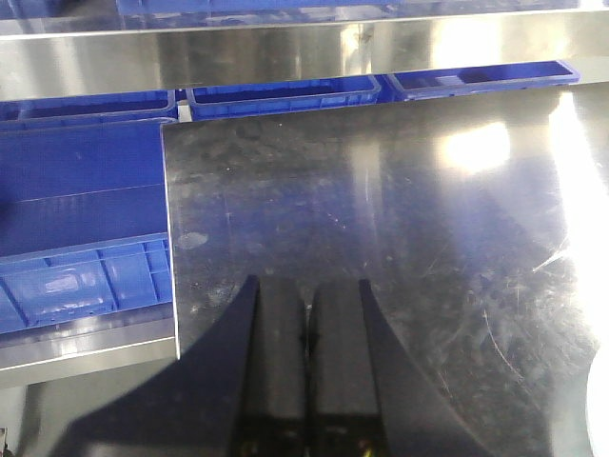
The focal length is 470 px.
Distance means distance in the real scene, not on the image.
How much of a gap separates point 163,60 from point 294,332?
0.379 meters

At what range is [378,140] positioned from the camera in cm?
50.6

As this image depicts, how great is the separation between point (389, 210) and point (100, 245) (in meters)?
0.466

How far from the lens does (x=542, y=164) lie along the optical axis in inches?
19.48

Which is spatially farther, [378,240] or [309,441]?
[378,240]

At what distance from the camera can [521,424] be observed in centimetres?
28.9

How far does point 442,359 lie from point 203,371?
27.5 cm

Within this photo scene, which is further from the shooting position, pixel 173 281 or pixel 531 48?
pixel 531 48

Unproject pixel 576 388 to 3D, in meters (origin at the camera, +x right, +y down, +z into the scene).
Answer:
(0.187, 0.119, 0.310)

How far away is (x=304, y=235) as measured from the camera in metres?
0.400

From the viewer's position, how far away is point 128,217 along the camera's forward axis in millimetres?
922

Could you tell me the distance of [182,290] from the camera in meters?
0.349

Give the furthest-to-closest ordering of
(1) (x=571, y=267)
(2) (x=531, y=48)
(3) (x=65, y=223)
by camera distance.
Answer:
(3) (x=65, y=223) → (2) (x=531, y=48) → (1) (x=571, y=267)

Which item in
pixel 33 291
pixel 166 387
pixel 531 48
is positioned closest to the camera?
pixel 166 387

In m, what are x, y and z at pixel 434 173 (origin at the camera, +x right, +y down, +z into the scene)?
(0.143, -0.035, 0.471)

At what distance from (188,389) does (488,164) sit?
474 mm

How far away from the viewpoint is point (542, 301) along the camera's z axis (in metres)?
0.362

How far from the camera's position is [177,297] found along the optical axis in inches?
13.58

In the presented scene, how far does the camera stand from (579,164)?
50.1cm

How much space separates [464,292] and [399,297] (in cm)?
5.1

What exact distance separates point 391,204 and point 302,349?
35.3 centimetres

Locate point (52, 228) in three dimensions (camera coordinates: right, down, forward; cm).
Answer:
(-45.2, 3.8, 89.8)

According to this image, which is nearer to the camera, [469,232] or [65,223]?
[469,232]
